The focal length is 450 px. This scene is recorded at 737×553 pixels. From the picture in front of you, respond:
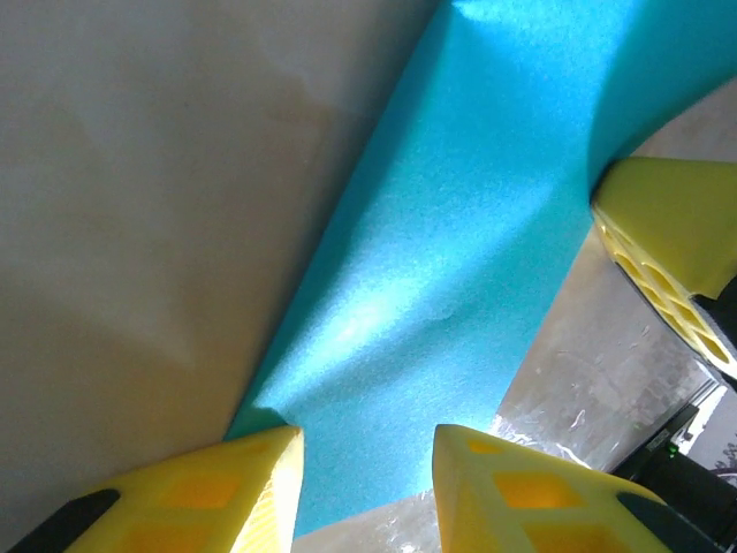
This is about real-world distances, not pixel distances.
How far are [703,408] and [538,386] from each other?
1.644 feet

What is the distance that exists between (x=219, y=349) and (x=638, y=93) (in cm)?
11.8

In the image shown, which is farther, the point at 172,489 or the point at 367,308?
the point at 367,308

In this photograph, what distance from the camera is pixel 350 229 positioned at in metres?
0.076

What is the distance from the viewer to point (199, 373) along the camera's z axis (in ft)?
0.235

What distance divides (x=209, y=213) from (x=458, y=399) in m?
0.094

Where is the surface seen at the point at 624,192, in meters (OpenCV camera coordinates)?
(0.069, -0.023, 0.118)

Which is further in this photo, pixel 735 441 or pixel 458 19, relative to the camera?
pixel 735 441

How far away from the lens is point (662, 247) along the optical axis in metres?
0.109

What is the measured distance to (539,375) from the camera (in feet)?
0.536

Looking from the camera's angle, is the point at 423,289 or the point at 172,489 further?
the point at 423,289

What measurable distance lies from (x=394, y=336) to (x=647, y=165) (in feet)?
0.265

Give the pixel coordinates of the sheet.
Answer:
(461,265)

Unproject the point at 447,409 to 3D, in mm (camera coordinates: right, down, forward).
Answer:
(24, 36, 128)

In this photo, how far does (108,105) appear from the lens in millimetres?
49

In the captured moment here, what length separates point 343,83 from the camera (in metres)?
0.065

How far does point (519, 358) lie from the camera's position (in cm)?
14.2

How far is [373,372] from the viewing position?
99mm
